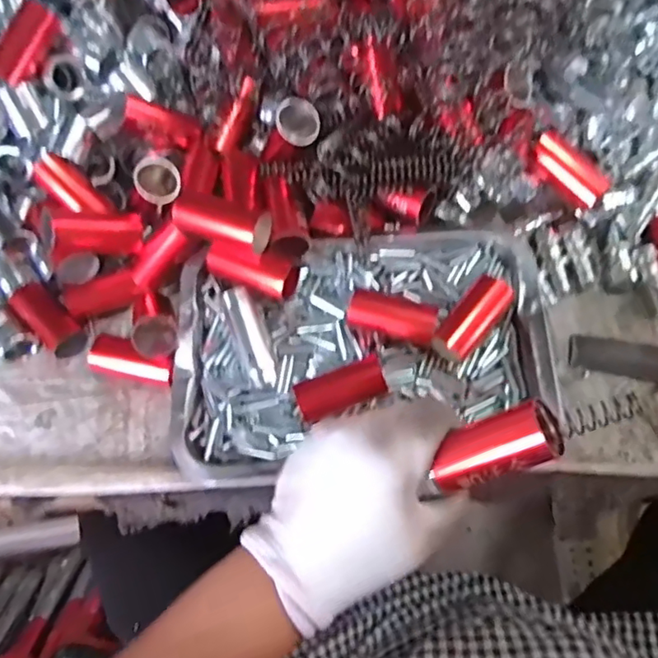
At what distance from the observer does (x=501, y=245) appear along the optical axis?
1.368 feet

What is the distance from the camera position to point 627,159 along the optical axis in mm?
431

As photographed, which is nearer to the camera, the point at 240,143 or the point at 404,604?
the point at 240,143

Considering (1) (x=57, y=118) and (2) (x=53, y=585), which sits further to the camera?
(2) (x=53, y=585)

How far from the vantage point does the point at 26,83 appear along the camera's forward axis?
432mm

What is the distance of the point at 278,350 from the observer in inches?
16.02

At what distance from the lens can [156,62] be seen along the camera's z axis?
0.459 meters

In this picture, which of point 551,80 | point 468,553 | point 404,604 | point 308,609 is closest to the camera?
point 308,609

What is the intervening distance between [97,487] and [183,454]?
0.070 m

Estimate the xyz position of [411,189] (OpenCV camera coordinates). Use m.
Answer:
(0.061, -0.103, 0.413)

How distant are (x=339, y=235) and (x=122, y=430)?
0.212 m

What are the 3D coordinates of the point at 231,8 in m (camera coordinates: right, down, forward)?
(-0.081, -0.268, 0.481)

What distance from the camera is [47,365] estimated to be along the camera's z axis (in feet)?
1.429

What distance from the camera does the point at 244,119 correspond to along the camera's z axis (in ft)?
1.423

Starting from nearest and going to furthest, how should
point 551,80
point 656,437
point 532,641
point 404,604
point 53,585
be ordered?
point 532,641 → point 656,437 → point 551,80 → point 404,604 → point 53,585

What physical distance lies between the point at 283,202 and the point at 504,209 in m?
0.182

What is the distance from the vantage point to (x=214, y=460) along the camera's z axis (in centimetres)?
37.8

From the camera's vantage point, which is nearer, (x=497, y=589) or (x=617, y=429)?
(x=617, y=429)

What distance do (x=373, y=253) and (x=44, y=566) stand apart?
76.9 cm

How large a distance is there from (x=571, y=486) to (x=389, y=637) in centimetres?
20.5

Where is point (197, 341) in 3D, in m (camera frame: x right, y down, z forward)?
(-0.094, 0.009, 0.408)

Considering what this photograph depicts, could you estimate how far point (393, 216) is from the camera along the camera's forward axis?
443 millimetres

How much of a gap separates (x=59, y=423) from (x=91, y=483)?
5.6 centimetres
